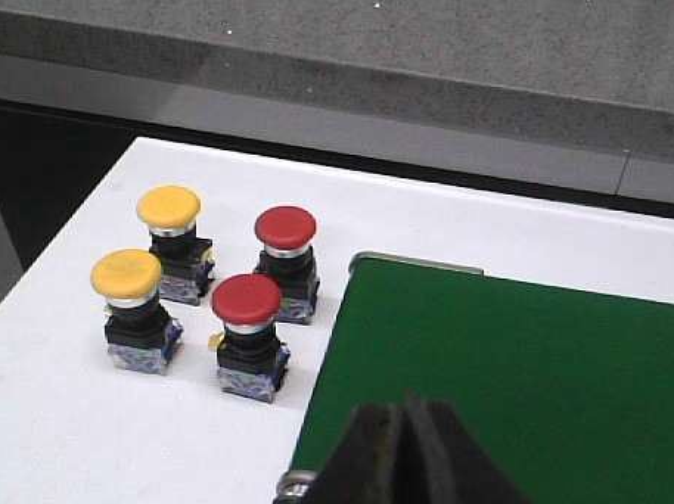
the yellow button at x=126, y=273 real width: 0.037 metres.
